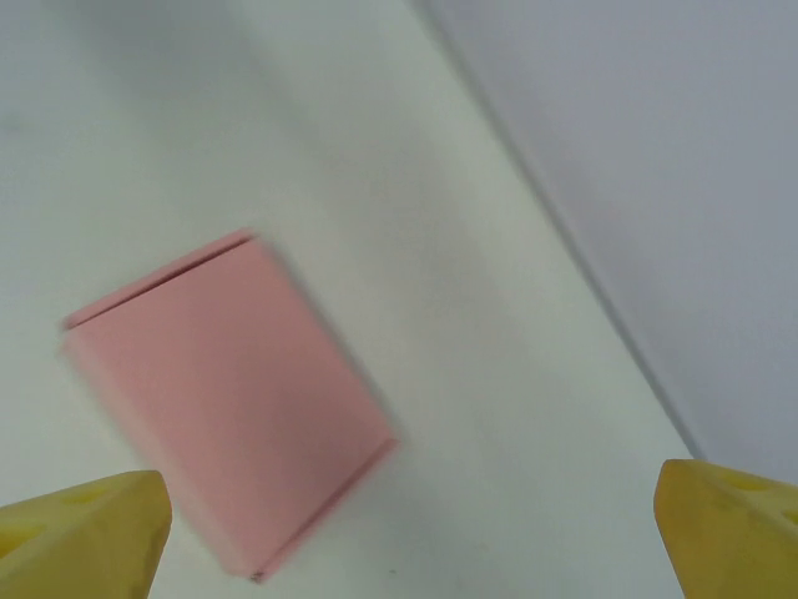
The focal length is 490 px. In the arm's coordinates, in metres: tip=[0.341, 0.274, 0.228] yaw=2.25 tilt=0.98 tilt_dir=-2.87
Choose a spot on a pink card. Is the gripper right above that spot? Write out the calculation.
Pink card: at (258, 487)
Where the gripper would land: (207, 501)
Gap right in the image: about 0.027 m
Gap up in the image: about 0.008 m
Image right, in the arm's axes = (cos(yaw), sin(yaw)) = (cos(2.25), sin(2.25)) = (-0.628, 0.778)
Image up, in the arm's axes = (-sin(yaw), cos(yaw)) = (-0.778, -0.628)
Move = gap right * image right + gap up * image up = 0.027 * (-0.628, 0.778) + 0.008 * (-0.778, -0.628) = (-0.023, 0.016) m
New position = tip + move = (0.341, 0.274) + (-0.023, 0.016) = (0.318, 0.290) m
Distance to move = sqrt((-0.023)^2 + 0.016^2) = 0.028 m
Lined up (within 0.02 m)? 0.028 >= 0.02, so no
